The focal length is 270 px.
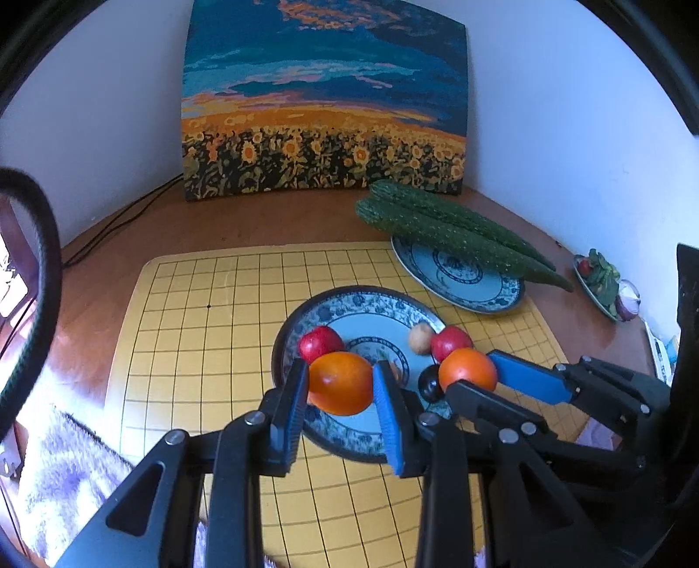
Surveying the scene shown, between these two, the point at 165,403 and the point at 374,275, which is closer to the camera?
the point at 165,403

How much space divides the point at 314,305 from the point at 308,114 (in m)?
0.30

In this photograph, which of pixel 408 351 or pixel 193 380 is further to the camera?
pixel 408 351

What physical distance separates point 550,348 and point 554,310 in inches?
3.09

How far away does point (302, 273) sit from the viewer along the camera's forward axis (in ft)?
0.86

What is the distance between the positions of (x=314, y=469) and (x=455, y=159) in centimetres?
51.8

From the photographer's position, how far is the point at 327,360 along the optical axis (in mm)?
128

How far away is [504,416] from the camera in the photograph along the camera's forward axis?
3.53 inches

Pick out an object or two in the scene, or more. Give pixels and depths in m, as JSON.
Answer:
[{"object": "dark round fruit", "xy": [429, 383], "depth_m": 0.172}, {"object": "small tan fruit", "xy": [420, 337], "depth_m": 0.199}, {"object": "sunflower painting", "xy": [323, 101], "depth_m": 0.320}, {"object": "blue-patterned plate", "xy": [350, 306], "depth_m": 0.231}, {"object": "orange", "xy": [341, 383], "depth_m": 0.120}]

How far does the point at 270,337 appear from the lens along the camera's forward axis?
0.689ft

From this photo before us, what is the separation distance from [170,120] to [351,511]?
0.53m

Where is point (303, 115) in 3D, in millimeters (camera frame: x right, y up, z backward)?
(-51, 268, -324)

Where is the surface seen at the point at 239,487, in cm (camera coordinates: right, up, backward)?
(-2.4, -4.5, -4.9)

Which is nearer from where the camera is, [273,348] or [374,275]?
[273,348]

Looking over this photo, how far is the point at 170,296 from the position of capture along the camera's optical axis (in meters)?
0.22

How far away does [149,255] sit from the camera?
0.855 ft

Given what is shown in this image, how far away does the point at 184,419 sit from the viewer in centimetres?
15.3

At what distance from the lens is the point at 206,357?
189 millimetres
